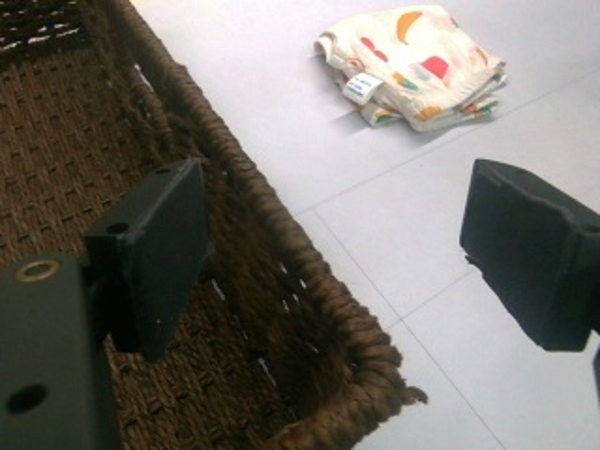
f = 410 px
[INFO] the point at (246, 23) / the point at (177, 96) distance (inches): 10.7
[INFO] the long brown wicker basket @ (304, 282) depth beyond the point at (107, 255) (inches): 1.4
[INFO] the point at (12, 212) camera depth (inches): 9.7
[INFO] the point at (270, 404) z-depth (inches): 7.7
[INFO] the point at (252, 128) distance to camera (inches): 12.2
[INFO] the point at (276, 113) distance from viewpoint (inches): 12.7
